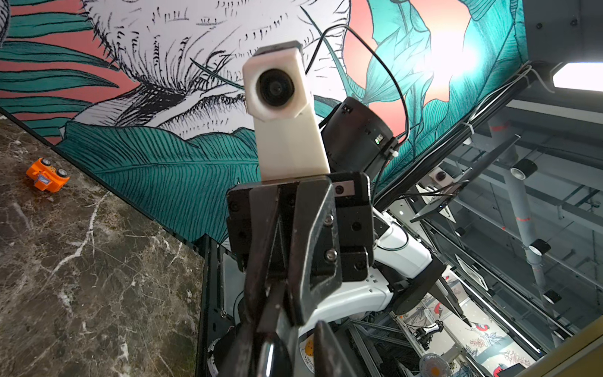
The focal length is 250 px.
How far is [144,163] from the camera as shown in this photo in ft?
1.730

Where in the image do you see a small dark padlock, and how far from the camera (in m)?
[283, 362], 0.082 m

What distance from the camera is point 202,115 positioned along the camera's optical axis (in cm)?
52.7

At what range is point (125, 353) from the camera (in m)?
0.292

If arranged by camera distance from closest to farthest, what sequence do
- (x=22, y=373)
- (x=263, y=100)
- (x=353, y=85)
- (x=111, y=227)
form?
(x=263, y=100) < (x=22, y=373) < (x=111, y=227) < (x=353, y=85)

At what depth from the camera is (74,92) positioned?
1.454 ft

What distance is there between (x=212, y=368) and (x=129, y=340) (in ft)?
0.421

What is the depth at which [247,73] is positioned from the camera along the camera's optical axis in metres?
0.135

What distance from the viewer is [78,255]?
0.320 metres

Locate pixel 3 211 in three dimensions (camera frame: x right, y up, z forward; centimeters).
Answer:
(-36.2, -2.7, 27.5)

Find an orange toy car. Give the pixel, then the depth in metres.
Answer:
[47, 175], 0.330 metres

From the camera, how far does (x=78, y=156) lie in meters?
0.483

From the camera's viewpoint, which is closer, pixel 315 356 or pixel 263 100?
pixel 315 356

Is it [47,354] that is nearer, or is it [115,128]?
[47,354]

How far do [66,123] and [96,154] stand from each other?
0.070 m

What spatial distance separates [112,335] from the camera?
0.292 metres

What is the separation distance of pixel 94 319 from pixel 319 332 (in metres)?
0.344

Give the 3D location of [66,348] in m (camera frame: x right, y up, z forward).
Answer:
(-0.249, -0.159, 0.245)

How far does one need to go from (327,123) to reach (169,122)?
1.338 feet
